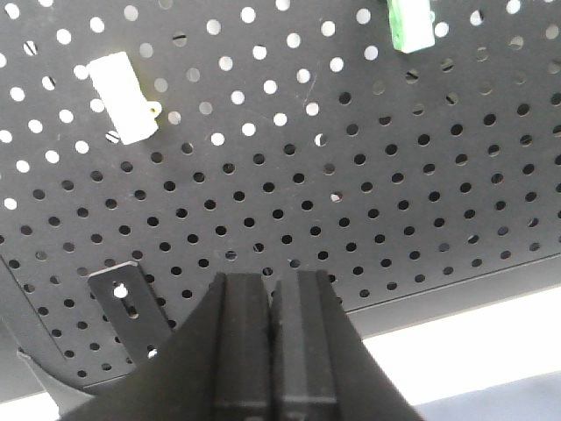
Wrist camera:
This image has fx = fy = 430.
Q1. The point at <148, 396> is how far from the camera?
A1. about 2.4 inches

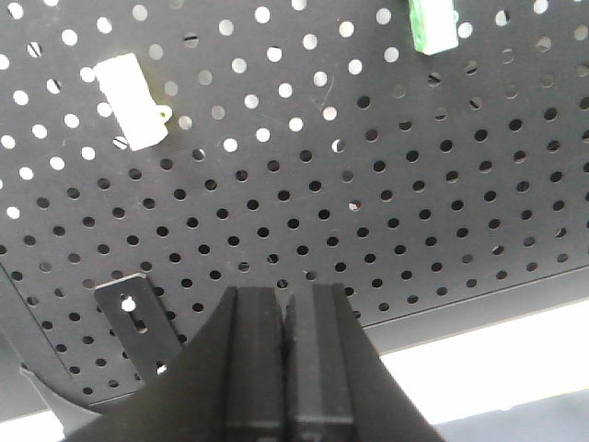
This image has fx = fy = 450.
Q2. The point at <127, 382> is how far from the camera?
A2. about 10.1 inches

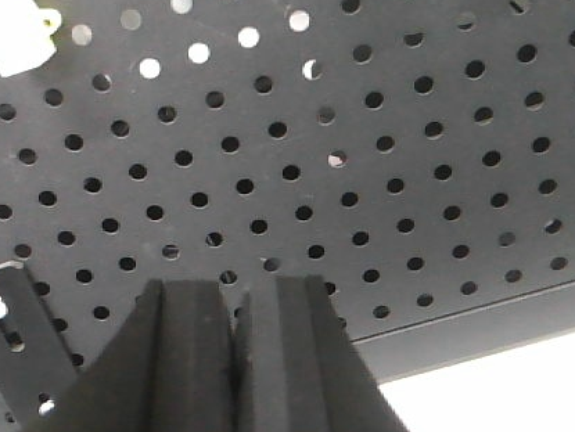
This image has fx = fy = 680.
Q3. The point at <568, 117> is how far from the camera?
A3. about 8.7 inches

